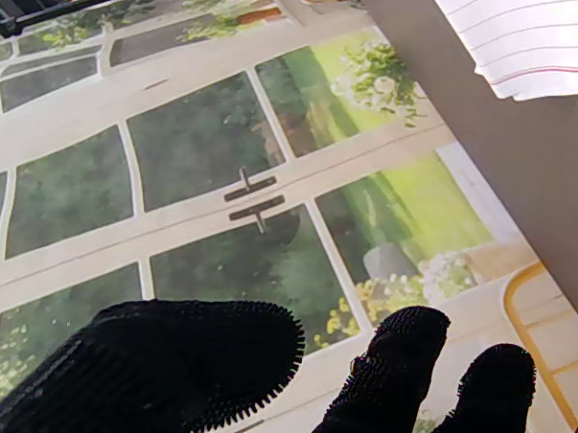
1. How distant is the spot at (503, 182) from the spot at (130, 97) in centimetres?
61.2 cm
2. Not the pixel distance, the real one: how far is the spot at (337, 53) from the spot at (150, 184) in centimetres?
34.6 cm
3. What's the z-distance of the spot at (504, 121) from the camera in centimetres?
48.5 cm
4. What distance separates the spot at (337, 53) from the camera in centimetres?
84.0 cm
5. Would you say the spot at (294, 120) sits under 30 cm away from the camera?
no
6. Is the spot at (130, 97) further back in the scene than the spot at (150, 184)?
yes
